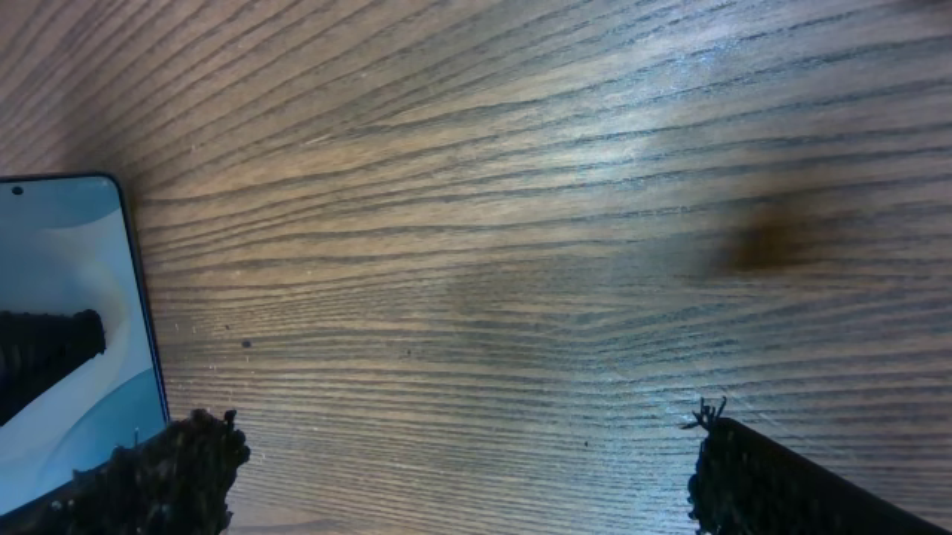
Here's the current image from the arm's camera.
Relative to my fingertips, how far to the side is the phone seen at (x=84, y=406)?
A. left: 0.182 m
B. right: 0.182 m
A.
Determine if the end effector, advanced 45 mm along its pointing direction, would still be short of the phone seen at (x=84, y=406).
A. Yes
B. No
A.
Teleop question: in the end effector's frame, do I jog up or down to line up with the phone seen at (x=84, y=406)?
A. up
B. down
B.
